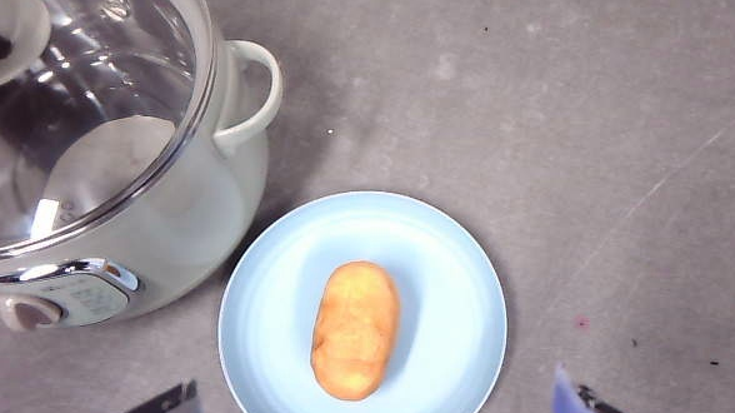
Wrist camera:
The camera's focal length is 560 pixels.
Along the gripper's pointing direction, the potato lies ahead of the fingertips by 20.6 cm.
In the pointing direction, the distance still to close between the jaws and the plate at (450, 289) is 27.1 cm.
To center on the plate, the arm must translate right.
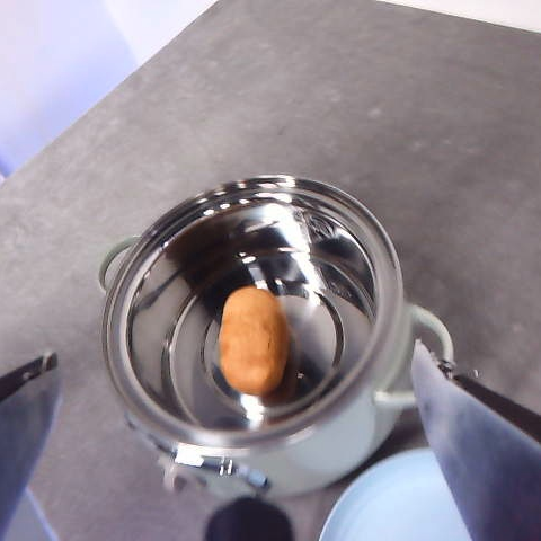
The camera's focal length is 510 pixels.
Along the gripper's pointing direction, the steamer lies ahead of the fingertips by 25.1 cm.
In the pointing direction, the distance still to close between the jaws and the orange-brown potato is 23.6 cm.
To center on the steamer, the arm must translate left.
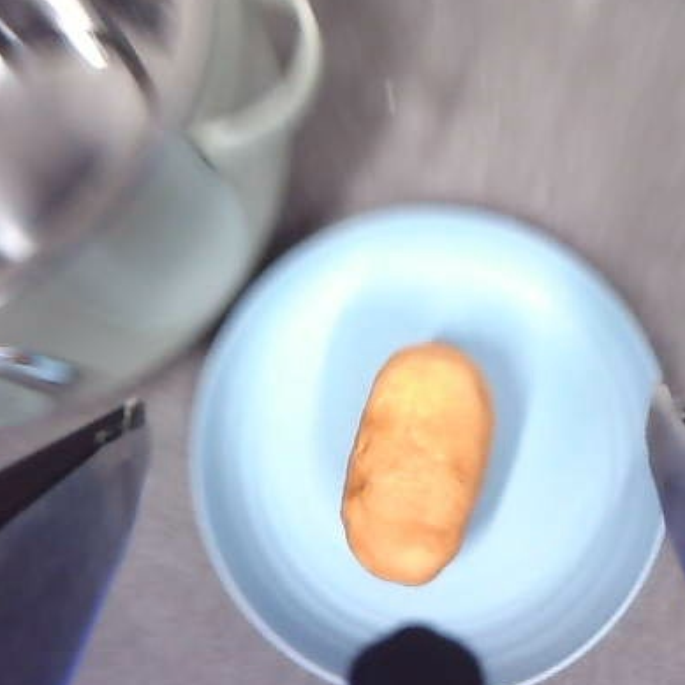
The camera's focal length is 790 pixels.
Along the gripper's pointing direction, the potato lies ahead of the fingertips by 13.7 cm.
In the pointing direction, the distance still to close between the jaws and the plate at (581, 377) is 19.7 cm.
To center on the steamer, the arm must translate left.
